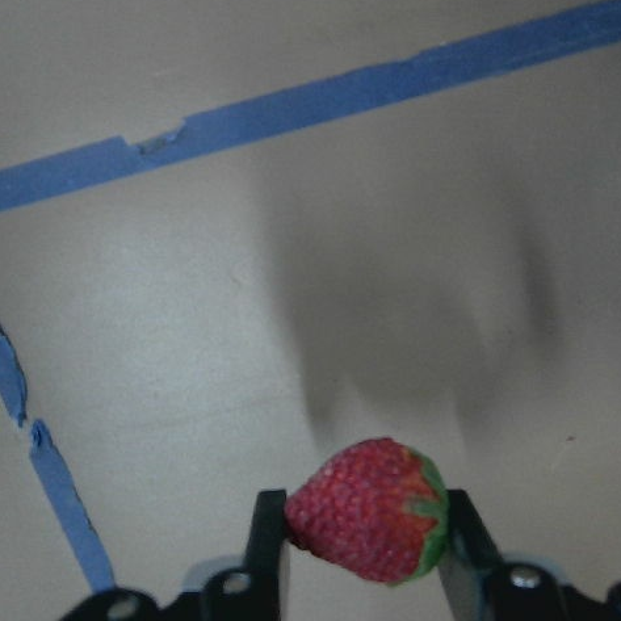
Question: In the real world, how wide is the strawberry? Measure in cm. Round it. Reply in plain English.
Answer: It's about 3 cm across.

Question: Quick one: depth of the strawberry? Measure in cm. Round it. Reply in plain English.
Answer: Looks like 13 cm.

